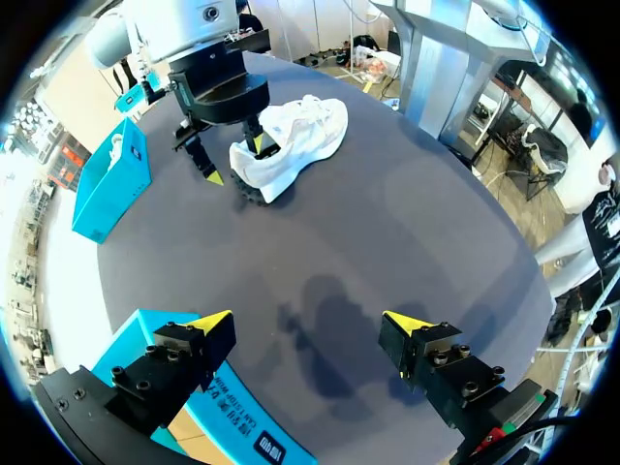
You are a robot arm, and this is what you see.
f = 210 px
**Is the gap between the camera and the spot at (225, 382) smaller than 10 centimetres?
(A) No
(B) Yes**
A

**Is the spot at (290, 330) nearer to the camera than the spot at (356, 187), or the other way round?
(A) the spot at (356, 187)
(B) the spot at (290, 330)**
B

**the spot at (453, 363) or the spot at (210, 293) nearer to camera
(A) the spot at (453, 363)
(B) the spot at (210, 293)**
A

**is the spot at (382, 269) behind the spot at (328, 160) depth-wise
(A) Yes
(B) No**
B

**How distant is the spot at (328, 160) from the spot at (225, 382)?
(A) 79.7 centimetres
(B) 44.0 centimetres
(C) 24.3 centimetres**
B

